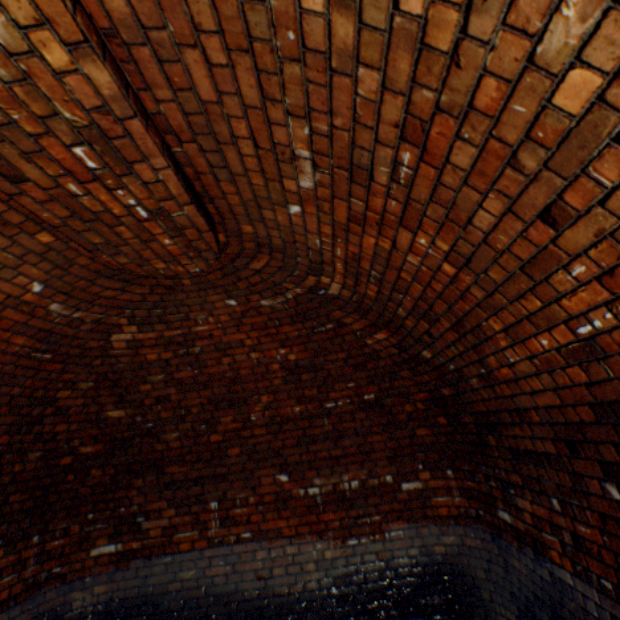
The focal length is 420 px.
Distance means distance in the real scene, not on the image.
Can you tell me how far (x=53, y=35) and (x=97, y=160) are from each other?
635 mm

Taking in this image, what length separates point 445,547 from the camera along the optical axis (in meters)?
4.46

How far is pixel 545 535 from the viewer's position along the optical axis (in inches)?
114

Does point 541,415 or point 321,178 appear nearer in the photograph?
point 321,178

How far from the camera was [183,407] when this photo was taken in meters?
4.69

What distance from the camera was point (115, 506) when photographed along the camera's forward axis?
15.6 feet

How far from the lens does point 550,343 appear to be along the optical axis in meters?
1.94

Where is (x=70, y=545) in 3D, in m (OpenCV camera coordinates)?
(-2.58, 2.53, 4.56)

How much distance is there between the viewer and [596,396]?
72.6 inches

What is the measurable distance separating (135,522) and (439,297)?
4.28 metres

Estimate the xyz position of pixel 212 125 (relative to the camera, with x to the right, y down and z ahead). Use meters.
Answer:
(-0.43, -0.82, 1.87)

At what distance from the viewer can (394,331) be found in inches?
151

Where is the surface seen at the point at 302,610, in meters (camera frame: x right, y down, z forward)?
(-0.08, 3.15, 4.48)

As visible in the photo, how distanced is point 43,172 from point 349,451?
396 centimetres

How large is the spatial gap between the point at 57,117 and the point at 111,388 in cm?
345

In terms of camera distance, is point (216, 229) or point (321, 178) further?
point (216, 229)

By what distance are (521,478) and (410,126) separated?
2.69 m

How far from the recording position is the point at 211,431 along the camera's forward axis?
4.76m

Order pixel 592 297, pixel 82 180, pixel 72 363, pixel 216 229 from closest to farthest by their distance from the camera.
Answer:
pixel 592 297, pixel 82 180, pixel 216 229, pixel 72 363

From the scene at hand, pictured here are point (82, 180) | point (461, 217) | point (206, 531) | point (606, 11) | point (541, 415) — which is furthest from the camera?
point (206, 531)

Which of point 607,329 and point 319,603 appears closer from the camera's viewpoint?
point 607,329

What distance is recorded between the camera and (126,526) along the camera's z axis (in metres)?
4.74

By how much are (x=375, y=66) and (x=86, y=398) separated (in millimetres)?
4328
